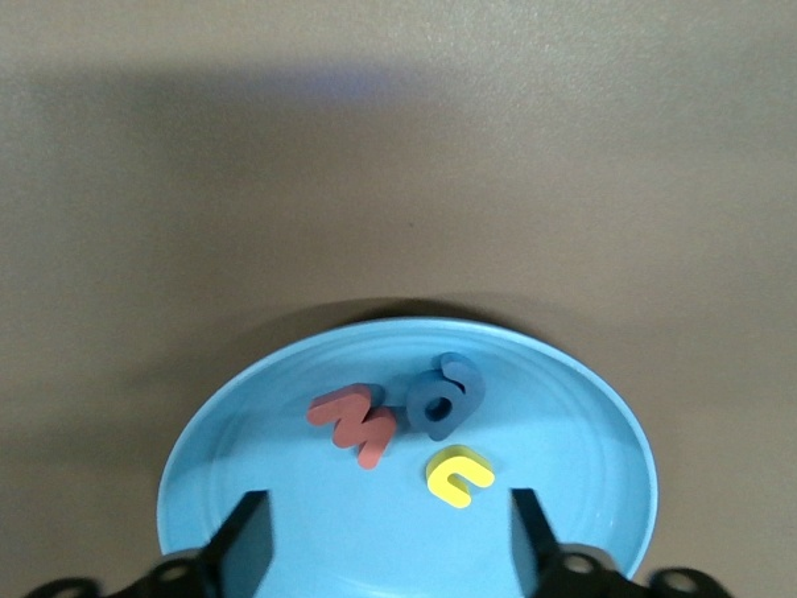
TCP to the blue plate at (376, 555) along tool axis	6.4 centimeters
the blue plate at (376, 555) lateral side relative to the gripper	left
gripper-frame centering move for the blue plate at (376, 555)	left 1.1 centimeters / down 5.7 centimeters
